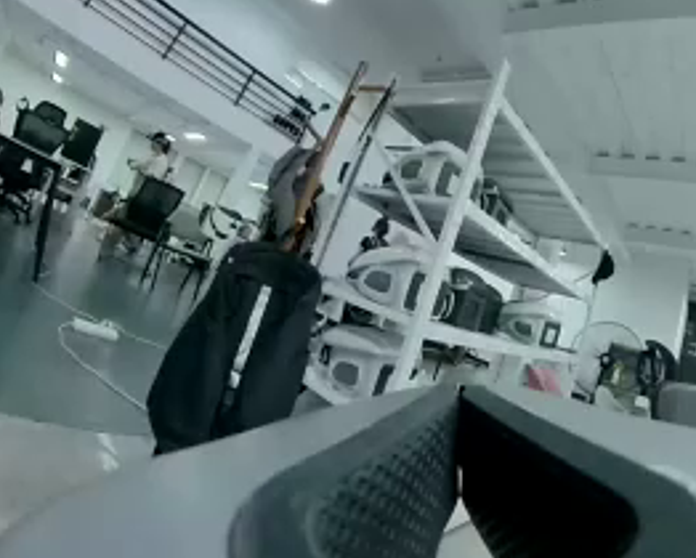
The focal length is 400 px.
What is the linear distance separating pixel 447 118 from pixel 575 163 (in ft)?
7.217

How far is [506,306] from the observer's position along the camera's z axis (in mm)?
2038

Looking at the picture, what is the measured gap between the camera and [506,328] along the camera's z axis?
6.674 ft

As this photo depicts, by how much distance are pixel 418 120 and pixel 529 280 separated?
4.169 feet

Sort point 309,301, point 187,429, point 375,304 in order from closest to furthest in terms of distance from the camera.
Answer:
point 187,429 → point 309,301 → point 375,304

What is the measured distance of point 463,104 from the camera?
4.494ft

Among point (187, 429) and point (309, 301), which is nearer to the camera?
point (187, 429)

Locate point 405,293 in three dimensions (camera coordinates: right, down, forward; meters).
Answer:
(0.197, 0.054, 1.410)

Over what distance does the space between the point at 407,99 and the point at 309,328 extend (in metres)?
1.064

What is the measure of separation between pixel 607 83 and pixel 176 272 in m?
4.809

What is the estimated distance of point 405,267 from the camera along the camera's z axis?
4.630ft

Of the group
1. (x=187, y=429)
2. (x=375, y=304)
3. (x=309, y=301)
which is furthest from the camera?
(x=375, y=304)

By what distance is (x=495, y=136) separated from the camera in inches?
60.86

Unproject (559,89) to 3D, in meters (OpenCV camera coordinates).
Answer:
(1.528, -1.384, 2.436)

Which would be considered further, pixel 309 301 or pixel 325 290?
pixel 325 290

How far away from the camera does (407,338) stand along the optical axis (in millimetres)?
1227

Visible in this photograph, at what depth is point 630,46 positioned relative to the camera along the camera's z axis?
1.688 meters

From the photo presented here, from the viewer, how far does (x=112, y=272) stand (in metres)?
3.617

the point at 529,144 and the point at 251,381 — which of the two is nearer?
the point at 251,381

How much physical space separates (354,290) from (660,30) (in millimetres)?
1922

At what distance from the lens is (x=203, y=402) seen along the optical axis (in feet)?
3.041

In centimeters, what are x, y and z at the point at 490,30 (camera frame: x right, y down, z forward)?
(79.1, -145.8, 194.7)

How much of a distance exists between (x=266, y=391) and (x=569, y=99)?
9.403ft
